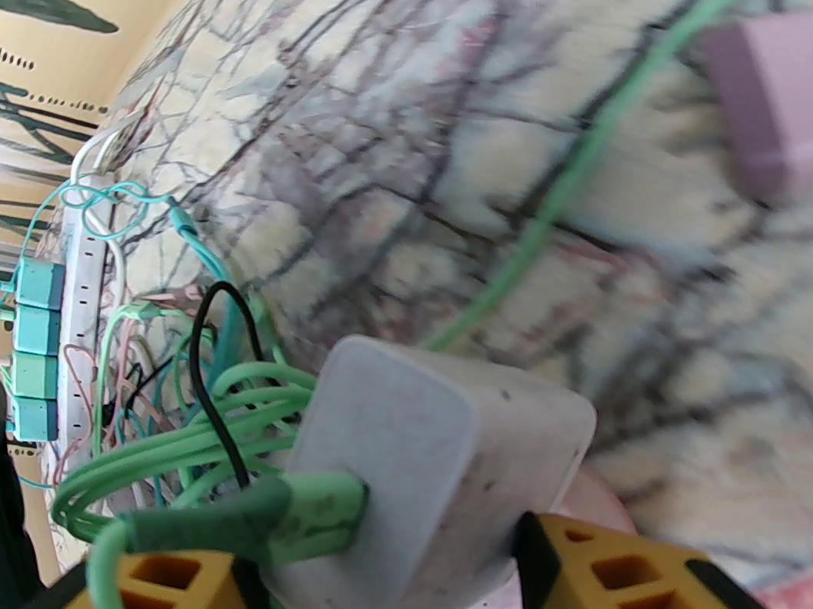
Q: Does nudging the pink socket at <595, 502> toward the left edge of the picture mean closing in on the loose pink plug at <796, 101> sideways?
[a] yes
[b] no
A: b
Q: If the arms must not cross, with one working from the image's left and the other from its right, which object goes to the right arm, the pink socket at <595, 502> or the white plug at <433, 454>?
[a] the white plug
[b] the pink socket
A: b
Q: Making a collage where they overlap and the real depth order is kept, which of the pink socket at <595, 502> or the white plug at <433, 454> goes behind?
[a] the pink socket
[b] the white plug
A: a
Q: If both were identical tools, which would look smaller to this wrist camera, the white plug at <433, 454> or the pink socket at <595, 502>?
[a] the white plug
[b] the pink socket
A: b
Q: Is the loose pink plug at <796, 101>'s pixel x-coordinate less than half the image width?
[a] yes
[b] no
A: b
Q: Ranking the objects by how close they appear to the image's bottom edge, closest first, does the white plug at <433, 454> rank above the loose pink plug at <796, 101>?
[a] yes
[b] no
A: a
